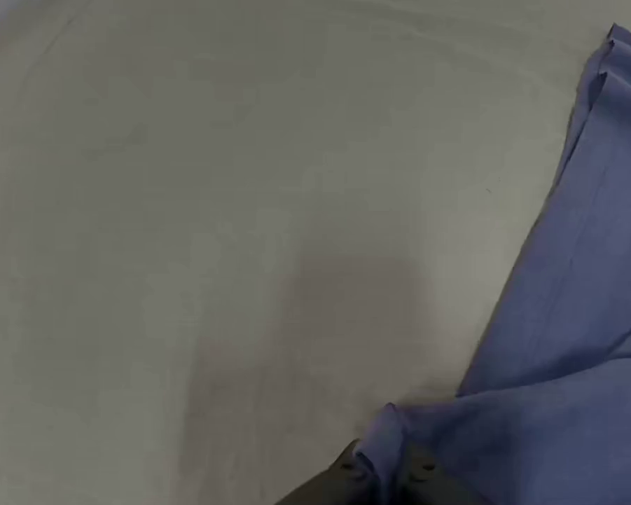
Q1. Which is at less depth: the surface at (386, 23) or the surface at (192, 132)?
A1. The surface at (192, 132)

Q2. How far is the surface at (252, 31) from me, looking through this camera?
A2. 0.27 metres

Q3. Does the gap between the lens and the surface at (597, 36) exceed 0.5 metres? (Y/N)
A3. N

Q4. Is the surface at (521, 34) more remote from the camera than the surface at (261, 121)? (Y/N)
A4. Y

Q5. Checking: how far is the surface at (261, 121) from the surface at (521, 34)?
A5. 0.21 metres

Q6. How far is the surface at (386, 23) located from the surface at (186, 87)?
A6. 0.15 metres

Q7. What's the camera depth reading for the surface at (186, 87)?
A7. 0.23 metres

